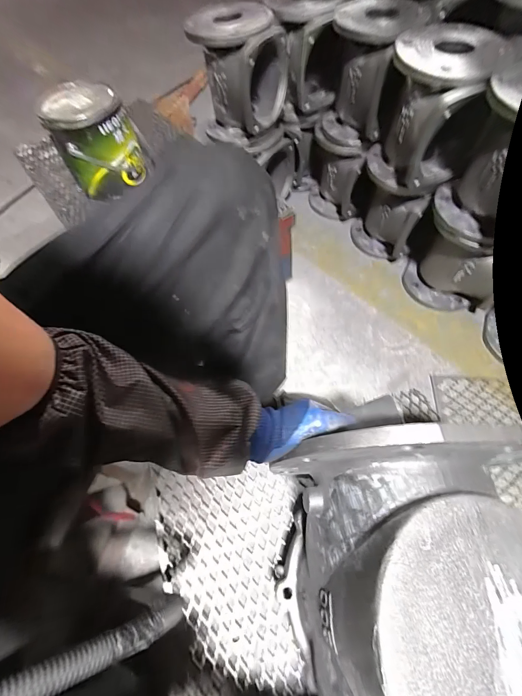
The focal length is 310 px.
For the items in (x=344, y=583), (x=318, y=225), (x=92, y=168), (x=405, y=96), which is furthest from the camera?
(x=318, y=225)

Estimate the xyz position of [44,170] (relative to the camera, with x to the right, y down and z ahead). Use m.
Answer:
(-0.532, -0.435, 0.771)

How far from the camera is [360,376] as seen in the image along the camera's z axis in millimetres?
656

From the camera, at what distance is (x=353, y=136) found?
723 mm

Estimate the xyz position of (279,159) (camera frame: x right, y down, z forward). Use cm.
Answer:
(4.9, -49.7, 82.3)

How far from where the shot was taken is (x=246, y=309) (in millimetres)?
340

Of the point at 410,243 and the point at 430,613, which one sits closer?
the point at 430,613

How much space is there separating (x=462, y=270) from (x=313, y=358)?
36.4 centimetres

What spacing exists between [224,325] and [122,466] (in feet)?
1.25

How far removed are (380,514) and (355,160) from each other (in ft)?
2.50

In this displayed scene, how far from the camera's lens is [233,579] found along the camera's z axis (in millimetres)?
501

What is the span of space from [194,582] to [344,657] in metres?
0.30

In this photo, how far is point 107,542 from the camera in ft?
1.72

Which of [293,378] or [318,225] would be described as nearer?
[293,378]

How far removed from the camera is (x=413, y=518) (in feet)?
0.89

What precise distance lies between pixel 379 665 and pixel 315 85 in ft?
3.43

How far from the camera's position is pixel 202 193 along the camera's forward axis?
265 millimetres

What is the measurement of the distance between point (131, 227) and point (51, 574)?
0.58m

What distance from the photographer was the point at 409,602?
238mm

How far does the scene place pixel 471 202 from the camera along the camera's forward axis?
0.54 m

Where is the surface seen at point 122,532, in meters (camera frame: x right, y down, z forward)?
(-0.244, 0.326, 0.531)

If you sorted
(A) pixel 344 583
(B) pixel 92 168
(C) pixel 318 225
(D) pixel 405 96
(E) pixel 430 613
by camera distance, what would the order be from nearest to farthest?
(E) pixel 430 613 → (A) pixel 344 583 → (D) pixel 405 96 → (B) pixel 92 168 → (C) pixel 318 225

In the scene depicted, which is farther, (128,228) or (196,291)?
(196,291)
